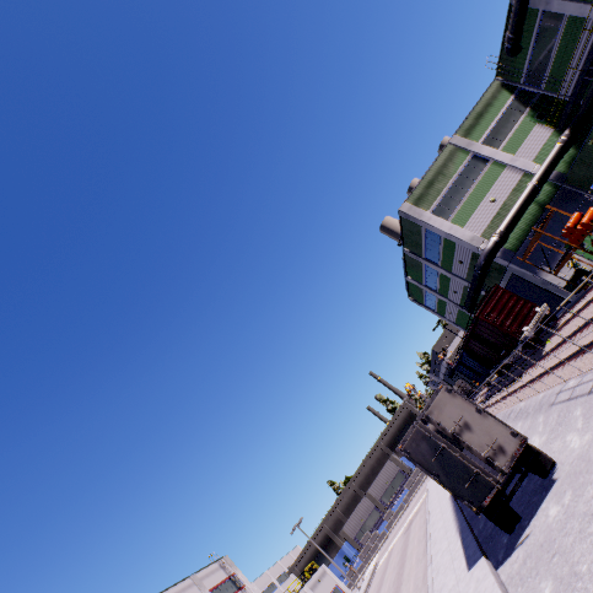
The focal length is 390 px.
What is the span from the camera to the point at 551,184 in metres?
31.6

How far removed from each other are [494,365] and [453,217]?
57.7 feet

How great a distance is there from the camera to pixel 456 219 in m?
33.0

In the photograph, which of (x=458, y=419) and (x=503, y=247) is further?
(x=503, y=247)

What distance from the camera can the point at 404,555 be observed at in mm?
31338

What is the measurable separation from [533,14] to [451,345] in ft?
186

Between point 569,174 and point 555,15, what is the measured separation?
39.0ft

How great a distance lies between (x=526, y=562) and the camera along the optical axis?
10.1 metres

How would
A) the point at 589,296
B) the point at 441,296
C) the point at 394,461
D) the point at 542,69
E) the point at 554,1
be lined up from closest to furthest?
the point at 589,296, the point at 554,1, the point at 542,69, the point at 441,296, the point at 394,461

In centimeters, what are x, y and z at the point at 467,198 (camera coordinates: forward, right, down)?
(3331, 1469, -849)

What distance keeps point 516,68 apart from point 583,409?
33849mm

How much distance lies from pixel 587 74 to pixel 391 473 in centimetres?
6701

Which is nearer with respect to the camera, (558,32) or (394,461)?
(558,32)

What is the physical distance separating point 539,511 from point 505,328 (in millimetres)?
20083

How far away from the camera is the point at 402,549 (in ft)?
117

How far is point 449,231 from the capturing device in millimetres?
32597

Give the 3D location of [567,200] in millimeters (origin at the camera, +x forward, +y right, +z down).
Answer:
(30787, 21566, -7664)

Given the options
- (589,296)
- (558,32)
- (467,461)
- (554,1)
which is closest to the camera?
(467,461)

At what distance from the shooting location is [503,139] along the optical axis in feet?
112

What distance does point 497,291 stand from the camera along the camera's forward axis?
30124 mm

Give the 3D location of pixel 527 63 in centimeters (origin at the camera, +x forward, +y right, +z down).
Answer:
(3315, 1999, -2020)

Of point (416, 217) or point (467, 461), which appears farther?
point (416, 217)

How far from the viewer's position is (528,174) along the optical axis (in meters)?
32.4
